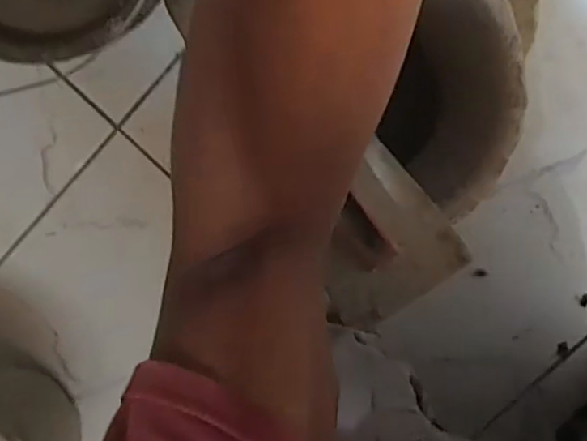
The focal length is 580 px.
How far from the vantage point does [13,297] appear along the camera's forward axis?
638mm

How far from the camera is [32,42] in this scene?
0.46 metres

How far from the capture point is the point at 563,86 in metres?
0.58

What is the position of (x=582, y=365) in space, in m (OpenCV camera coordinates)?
(0.301, 0.151, 0.624)

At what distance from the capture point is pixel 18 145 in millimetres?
651

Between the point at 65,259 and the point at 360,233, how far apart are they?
0.38m

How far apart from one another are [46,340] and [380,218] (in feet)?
1.42

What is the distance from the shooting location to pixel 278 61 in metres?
0.17

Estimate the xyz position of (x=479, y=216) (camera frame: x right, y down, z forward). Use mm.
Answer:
(187, -4, 596)

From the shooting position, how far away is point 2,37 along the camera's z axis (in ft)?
1.49

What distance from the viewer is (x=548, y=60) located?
1.883 ft

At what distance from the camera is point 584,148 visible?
590 millimetres

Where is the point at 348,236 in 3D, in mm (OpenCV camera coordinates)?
(37, 11, 400)

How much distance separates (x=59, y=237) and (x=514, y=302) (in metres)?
0.49

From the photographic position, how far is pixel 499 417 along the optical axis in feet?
2.05
